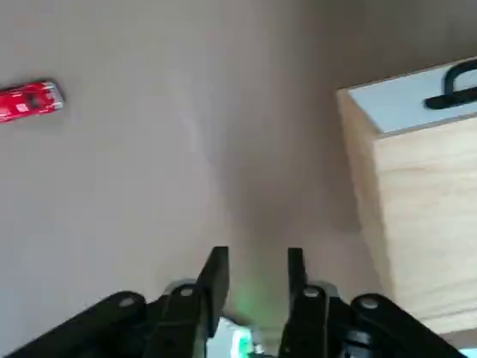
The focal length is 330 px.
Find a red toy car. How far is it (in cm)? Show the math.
Location: (39, 96)
Edge pixels: (26, 84), (32, 114)
Size in pixels = sqrt((32 - 26)^2 + (114 - 84)^2) = 31 px
Actual size ≈ 4.1 cm
Distance = focal length * actual size / size in pixels = 330 * 4.1 / 31 = 43.6 cm
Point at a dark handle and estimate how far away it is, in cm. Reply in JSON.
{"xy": [452, 98], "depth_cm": 32.9}
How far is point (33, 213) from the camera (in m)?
0.561
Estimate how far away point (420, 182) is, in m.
0.303
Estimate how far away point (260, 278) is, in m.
0.613
